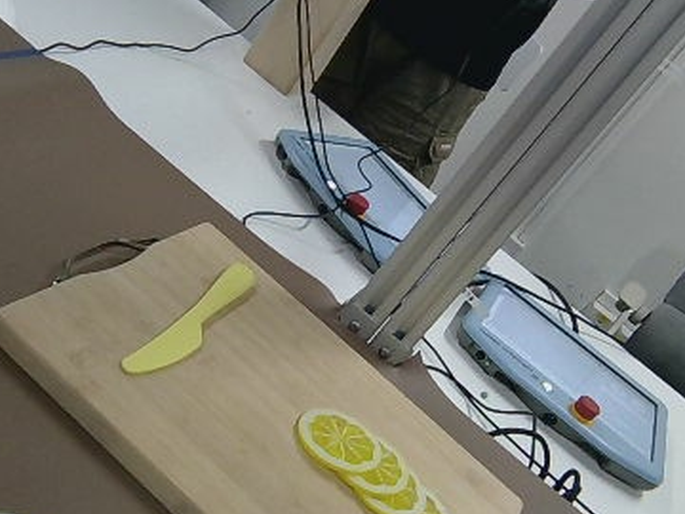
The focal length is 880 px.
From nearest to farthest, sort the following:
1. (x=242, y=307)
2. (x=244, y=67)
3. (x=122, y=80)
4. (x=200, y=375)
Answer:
1. (x=200, y=375)
2. (x=242, y=307)
3. (x=122, y=80)
4. (x=244, y=67)

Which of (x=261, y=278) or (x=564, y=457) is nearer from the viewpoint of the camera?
(x=261, y=278)

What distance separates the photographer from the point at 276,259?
0.749m

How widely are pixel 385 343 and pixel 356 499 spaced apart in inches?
7.36

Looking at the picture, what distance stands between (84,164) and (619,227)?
2119mm

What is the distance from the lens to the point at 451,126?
68.62 inches

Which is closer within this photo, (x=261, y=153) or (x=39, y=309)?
(x=39, y=309)

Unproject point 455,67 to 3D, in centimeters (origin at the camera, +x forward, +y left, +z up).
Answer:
(165.1, -21.2, 35.5)

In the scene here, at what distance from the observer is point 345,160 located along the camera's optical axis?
48.25 inches

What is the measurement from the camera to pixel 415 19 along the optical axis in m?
1.622

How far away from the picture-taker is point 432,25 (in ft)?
5.293

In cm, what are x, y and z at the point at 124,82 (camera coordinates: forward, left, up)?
(109.3, 27.1, 21.7)

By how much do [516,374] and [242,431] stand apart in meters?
0.569

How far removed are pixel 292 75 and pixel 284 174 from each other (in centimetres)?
27.2

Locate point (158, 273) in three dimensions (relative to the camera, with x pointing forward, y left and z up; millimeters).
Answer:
(613, 128, -11)

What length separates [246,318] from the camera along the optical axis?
633 millimetres

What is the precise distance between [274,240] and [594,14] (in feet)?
1.623

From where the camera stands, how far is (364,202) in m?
1.106

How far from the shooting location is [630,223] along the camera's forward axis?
2.546 m

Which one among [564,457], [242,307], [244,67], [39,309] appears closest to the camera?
[39,309]

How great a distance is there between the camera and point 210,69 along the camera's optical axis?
1.285 m

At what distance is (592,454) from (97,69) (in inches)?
29.75

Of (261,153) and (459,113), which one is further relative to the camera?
(459,113)
